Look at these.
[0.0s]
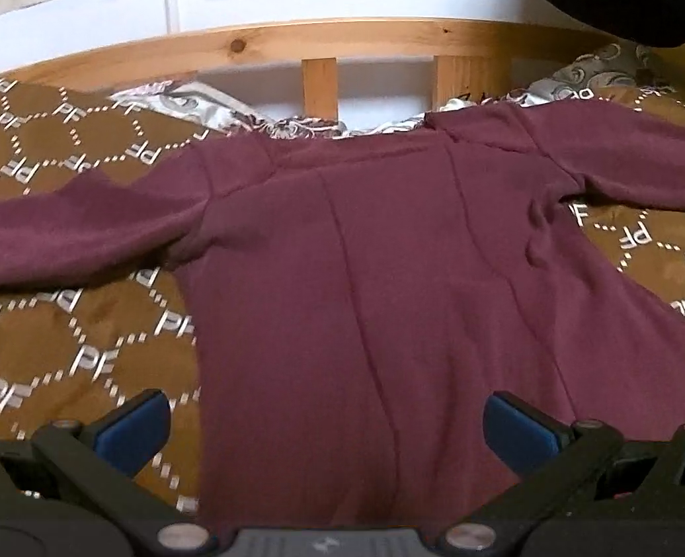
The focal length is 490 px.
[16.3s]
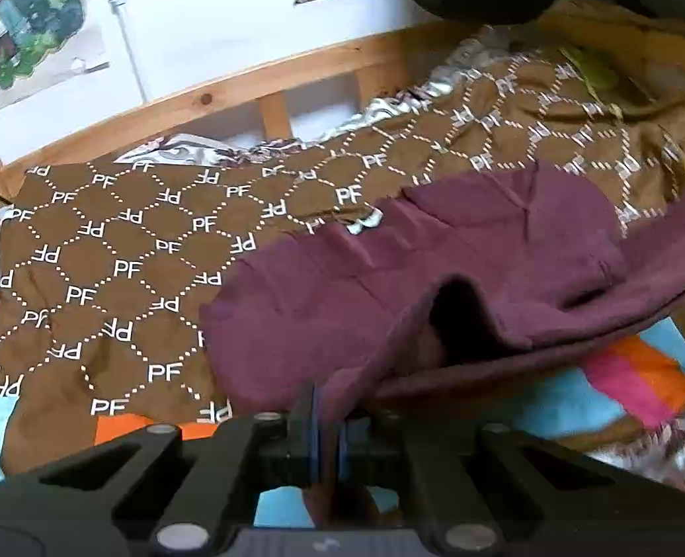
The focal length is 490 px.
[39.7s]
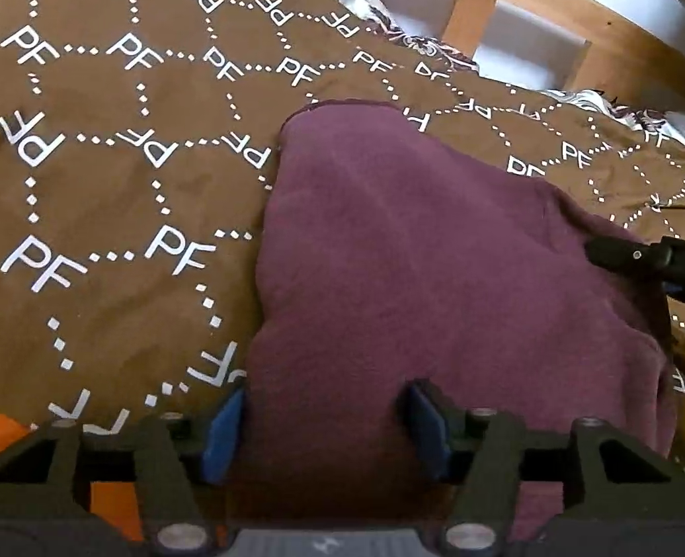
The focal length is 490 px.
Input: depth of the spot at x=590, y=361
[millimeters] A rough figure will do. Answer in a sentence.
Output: Looking through the camera, the spot at x=590, y=361 is about 186 mm away.
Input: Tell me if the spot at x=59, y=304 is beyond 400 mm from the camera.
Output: no
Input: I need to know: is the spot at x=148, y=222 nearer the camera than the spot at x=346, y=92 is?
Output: yes
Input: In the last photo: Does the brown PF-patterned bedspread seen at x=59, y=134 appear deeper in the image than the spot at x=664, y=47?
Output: no
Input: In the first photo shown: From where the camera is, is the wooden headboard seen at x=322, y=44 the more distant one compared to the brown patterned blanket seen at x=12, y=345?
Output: yes
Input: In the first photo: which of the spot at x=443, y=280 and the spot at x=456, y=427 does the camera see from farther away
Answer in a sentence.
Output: Given the spot at x=443, y=280 and the spot at x=456, y=427, the farther one from the lens is the spot at x=443, y=280.
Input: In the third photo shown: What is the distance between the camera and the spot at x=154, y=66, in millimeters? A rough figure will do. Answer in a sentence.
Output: The z-distance from the camera to the spot at x=154, y=66 is 282 mm.
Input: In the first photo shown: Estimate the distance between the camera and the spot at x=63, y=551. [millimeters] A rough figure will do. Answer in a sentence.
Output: The distance from the camera to the spot at x=63, y=551 is 49 mm.
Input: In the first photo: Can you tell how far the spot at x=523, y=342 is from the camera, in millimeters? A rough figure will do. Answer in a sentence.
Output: The camera sees the spot at x=523, y=342 at a depth of 315 mm.
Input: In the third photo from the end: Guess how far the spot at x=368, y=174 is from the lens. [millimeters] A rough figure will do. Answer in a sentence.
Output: The spot at x=368, y=174 is at a depth of 458 mm.
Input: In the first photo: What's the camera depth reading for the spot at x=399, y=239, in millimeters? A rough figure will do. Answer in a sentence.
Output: Relative to the camera, the spot at x=399, y=239 sits at a depth of 413 mm.
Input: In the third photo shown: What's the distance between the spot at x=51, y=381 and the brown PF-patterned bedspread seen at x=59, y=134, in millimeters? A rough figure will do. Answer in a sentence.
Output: A string stretched from the spot at x=51, y=381 to the brown PF-patterned bedspread seen at x=59, y=134 would measure 129 mm.
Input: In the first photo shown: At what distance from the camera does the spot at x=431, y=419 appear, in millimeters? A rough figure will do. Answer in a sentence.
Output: Seen from the camera, the spot at x=431, y=419 lies at a depth of 272 mm.
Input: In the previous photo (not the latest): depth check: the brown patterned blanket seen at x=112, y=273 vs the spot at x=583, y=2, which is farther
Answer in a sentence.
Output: Comparing the brown patterned blanket seen at x=112, y=273 with the spot at x=583, y=2, the object at greater depth is the spot at x=583, y=2.
